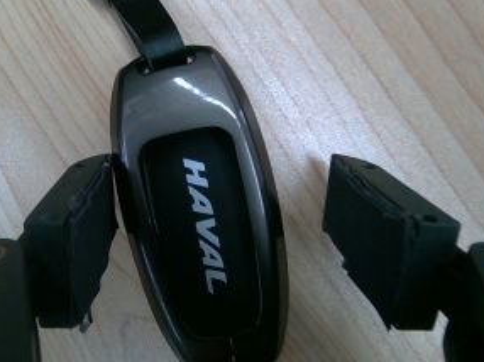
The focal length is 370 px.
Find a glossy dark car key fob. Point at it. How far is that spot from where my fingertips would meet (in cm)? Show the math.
Where the fingertips would meet: at (218, 180), depth: about 11.2 cm
Glossy dark car key fob: at (190, 163), depth: about 9.6 cm
Forward = object depth - fingertip depth = 9.6 - 11.2 = -1.6 cm
Right of the fingertips: about -0.8 cm
Down from the fingertips: about -0.5 cm
Distance = sqrt(forward^2 + right^2 + down^2) = sqrt((-1.6)^2 + (-0.8)^2 + (-0.5)^2) = 1.9 cm
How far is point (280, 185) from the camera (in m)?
0.11
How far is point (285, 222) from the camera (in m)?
0.11
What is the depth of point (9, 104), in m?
0.12
